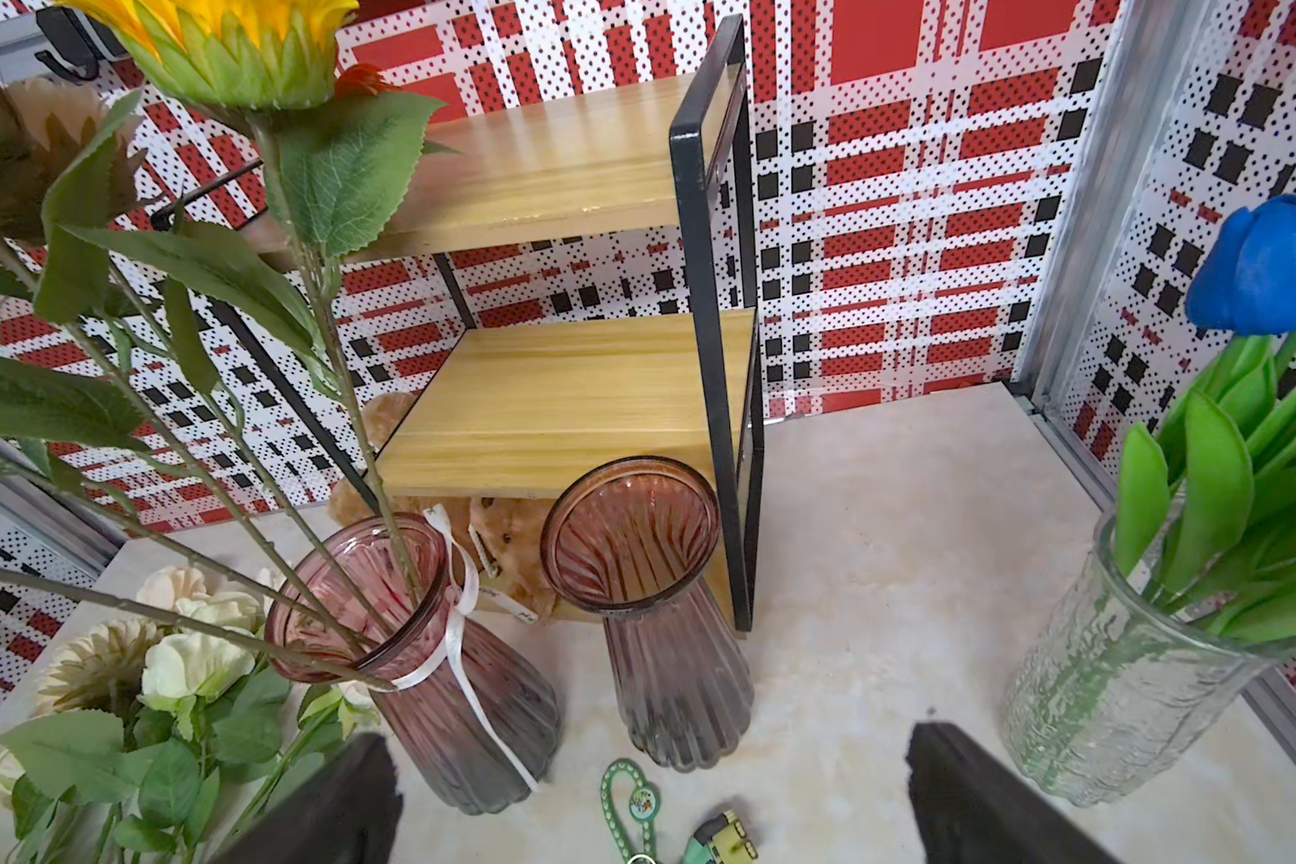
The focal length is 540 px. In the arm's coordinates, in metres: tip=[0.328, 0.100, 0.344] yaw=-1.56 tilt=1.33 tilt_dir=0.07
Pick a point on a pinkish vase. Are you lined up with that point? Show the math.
Pinkish vase: at (630, 535)
Going straight down, the gripper lands: below the picture
Gap right in the picture ≈ -0.045 m
Gap up in the picture ≈ 0.181 m
Picture right, in the arm's axes = (cos(yaw), sin(yaw)) = (cos(-1.56), sin(-1.56)) = (0.011, -1.000)
Picture up, in the arm's axes = (-sin(yaw), cos(yaw)) = (1.000, 0.011)
Move = gap right × picture right + gap up × picture up = -0.045 × (0.011, -1.000) + 0.181 × (1.000, 0.011) = (0.181, 0.047) m
Goal = tip + move = (0.328, 0.100) + (0.181, 0.047) = (0.509, 0.147) m
Length of the move = √(0.181² + 0.047²) = 0.187 m
Lined up (within 0.02 m)? 0.187 ≥ 0.02, so no
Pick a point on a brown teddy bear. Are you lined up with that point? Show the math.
Brown teddy bear: at (506, 521)
Going straight down, the gripper lands: below the picture
Gap right in the picture ≈ -0.172 m
Gap up in the picture ≈ 0.277 m
Picture right, in the arm's axes = (cos(yaw), sin(yaw)) = (cos(-1.56), sin(-1.56)) = (0.011, -1.000)
Picture up, in the arm's axes = (-sin(yaw), cos(yaw)) = (1.000, 0.011)
Move = gap right × picture right + gap up × picture up = -0.172 × (0.011, -1.000) + 0.277 × (1.000, 0.011) = (0.275, 0.175) m
Goal = tip + move = (0.328, 0.100) + (0.275, 0.175) = (0.603, 0.275) m
Length of the move = √(0.275² + 0.175²) = 0.326 m
Lined up (within 0.02 m)? 0.326 ≥ 0.02, so no
